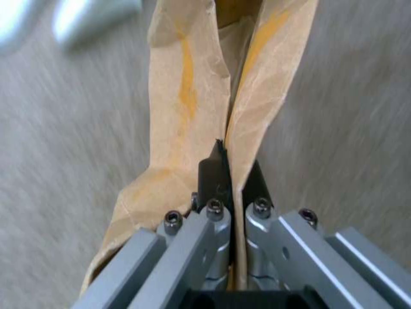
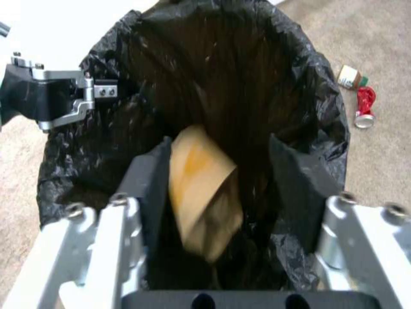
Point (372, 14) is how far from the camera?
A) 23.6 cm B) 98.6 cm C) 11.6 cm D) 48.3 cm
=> B
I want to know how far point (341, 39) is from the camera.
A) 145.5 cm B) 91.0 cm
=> B
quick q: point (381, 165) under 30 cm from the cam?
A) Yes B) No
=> B
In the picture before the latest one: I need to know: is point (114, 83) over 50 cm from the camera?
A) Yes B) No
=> B
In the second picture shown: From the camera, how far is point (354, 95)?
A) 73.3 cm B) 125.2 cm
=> A
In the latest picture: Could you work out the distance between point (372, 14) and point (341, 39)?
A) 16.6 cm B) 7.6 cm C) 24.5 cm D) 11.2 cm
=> C
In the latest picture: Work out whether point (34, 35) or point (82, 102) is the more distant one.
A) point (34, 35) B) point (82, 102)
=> A
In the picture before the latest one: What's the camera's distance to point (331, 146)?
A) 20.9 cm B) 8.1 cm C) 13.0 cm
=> A
